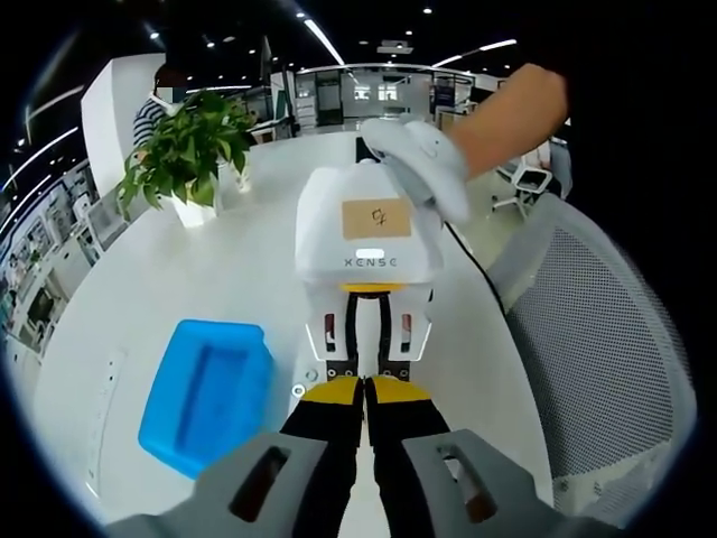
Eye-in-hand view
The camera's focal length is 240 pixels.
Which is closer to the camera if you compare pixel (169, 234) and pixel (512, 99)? pixel (512, 99)
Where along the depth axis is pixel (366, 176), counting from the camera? around 8.8cm
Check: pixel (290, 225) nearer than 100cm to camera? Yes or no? yes
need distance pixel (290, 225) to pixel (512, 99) around 43.7cm
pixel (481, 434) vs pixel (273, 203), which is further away pixel (273, 203)
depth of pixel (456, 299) around 29.9cm
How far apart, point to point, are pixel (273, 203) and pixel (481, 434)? around 61.9cm
